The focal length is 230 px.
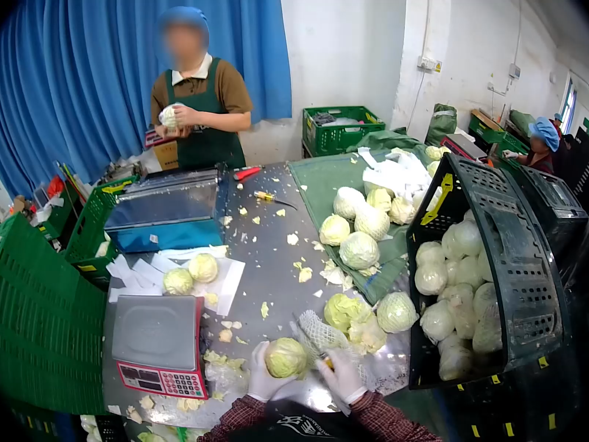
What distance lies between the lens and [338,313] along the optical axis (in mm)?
630

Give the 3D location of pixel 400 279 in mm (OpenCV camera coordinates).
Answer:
(364, 205, 703)

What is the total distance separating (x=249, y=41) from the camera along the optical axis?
3.761 feet

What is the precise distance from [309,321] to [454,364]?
413 millimetres

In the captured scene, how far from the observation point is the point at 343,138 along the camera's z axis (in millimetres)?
1583

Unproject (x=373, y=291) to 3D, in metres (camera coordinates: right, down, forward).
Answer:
(0.251, 0.227, 0.670)

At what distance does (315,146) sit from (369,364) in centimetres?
144.5

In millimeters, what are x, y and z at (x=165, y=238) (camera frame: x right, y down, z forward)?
(-486, 71, 755)

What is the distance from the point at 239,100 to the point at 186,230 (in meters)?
0.563

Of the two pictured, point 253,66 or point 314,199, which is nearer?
point 314,199

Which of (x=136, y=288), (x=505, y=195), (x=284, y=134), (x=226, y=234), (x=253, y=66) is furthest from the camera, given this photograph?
(x=284, y=134)

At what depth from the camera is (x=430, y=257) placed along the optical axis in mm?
670

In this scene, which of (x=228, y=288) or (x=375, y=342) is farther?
(x=228, y=288)

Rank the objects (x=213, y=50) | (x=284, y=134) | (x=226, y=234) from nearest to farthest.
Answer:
(x=226, y=234) → (x=213, y=50) → (x=284, y=134)

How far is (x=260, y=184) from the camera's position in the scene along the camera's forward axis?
102.0cm

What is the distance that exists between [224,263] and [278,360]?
1.319ft

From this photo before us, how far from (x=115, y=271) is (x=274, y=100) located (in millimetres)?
1487

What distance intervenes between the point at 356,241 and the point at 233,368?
1.673 feet

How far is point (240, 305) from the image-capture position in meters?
0.653

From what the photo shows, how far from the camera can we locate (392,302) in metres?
0.558

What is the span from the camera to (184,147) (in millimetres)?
964

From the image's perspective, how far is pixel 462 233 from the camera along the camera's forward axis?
1.642ft

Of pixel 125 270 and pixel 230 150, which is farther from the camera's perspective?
pixel 230 150
